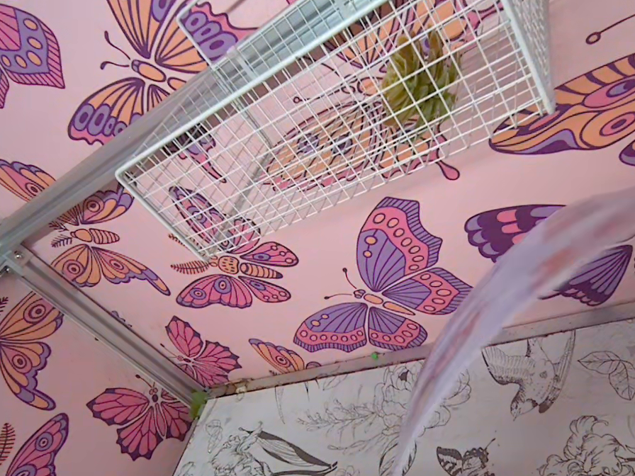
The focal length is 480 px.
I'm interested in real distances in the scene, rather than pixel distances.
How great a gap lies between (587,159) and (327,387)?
1.493 feet

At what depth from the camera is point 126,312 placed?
0.840 metres

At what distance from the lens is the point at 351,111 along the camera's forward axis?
0.468 metres

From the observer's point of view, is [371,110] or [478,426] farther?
[478,426]

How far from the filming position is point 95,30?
19.88 inches

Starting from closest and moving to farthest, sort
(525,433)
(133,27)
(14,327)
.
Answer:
(525,433), (133,27), (14,327)

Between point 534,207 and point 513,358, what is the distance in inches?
6.70

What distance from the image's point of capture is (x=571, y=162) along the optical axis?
42.5 centimetres

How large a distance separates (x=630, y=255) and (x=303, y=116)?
36.2 cm

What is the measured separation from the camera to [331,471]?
58.6 centimetres

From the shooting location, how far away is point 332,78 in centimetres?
45.7

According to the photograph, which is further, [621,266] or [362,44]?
[621,266]

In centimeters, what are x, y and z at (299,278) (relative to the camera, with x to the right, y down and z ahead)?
(-2.0, 5.2, 65.0)

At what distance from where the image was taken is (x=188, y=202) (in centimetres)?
62.1

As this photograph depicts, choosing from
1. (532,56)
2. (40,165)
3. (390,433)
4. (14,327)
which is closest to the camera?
(532,56)

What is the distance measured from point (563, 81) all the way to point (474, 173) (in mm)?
113

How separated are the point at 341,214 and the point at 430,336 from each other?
21.6cm

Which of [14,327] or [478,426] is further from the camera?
[14,327]

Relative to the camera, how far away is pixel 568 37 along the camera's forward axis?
365 mm

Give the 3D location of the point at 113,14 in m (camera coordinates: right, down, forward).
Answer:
(-0.185, -0.191, 0.488)

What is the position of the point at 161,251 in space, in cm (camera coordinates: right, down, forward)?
(-21.1, 2.0, 70.2)

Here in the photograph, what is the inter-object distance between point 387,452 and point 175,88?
44.1cm

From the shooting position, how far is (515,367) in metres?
0.515
